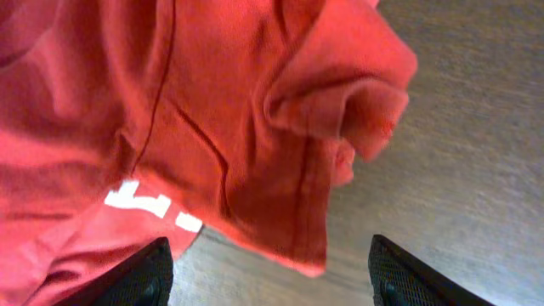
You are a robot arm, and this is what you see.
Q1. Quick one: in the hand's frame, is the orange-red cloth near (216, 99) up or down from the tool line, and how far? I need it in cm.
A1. Up by 4.2 cm.

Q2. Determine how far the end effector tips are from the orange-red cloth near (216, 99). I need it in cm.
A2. 6.4 cm.

